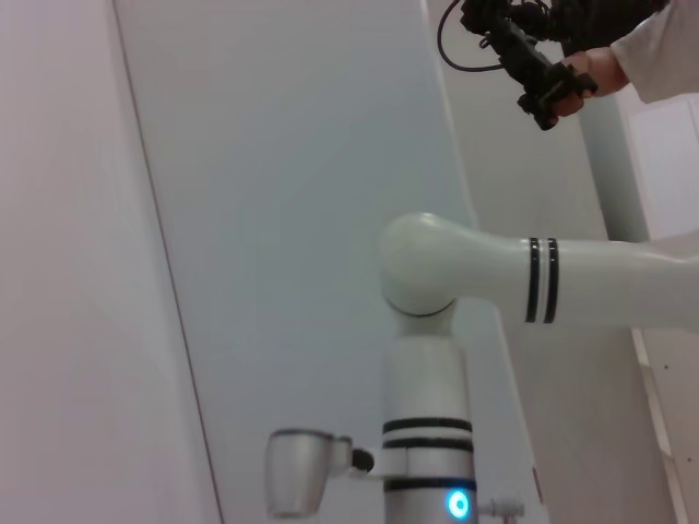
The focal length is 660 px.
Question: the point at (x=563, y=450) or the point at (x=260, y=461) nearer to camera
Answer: the point at (x=260, y=461)

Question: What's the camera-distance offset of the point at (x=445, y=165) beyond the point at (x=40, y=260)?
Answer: 19.5 cm

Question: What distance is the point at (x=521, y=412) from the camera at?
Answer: 79.6 cm

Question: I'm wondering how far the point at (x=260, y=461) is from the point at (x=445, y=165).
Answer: 42.7 cm

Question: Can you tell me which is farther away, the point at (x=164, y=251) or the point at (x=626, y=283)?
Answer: the point at (x=164, y=251)

